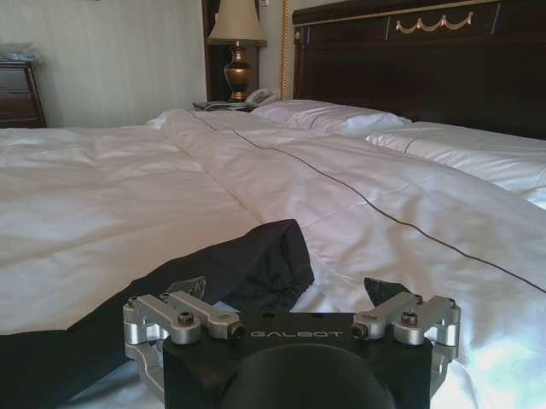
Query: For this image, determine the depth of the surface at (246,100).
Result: about 2365 millimeters
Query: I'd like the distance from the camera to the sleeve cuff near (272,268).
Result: about 441 millimeters
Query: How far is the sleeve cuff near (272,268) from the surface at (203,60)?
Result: about 3707 millimeters
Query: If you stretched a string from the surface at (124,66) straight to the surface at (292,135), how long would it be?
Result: about 2932 millimeters
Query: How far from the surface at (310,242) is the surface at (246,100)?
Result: about 2001 millimeters
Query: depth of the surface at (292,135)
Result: about 1061 millimeters
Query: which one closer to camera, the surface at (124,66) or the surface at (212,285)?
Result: the surface at (212,285)
